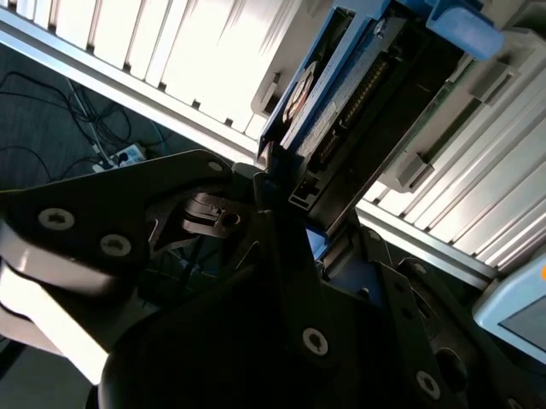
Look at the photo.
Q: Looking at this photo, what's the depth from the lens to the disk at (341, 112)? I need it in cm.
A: 11.1 cm
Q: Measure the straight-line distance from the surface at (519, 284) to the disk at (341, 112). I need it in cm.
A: 43.7 cm
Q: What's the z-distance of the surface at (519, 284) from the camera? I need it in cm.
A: 41.5 cm
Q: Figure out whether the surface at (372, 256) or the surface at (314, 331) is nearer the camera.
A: the surface at (314, 331)
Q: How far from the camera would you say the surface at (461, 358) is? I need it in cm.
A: 9.3 cm
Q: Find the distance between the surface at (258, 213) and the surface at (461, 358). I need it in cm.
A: 7.0 cm
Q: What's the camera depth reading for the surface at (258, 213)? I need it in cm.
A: 10.3 cm
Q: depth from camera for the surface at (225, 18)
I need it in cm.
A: 32.2 cm
